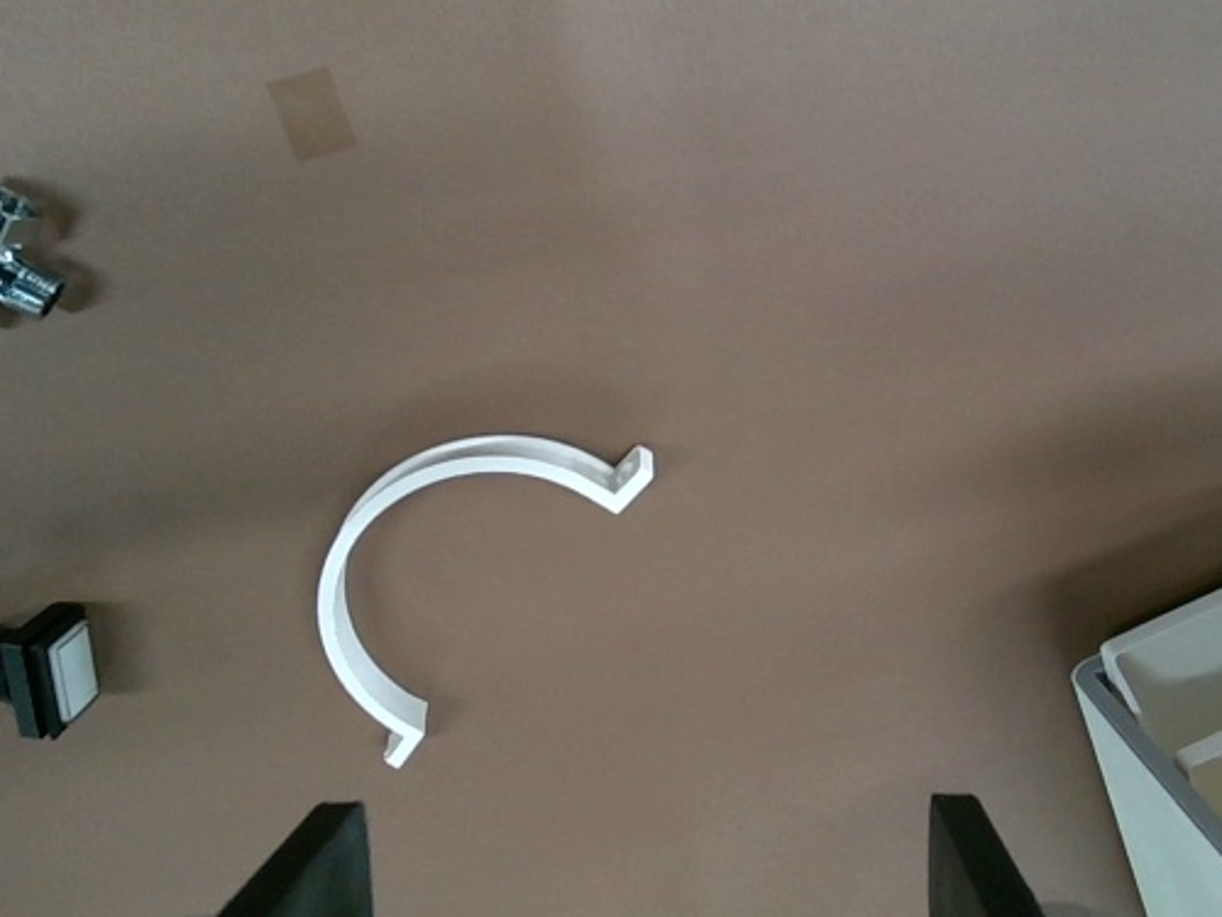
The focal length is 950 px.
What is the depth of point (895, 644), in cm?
49.8
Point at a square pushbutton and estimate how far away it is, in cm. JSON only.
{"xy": [37, 671], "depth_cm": 39.2}
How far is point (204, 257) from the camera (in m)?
0.37
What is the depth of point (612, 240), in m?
0.39
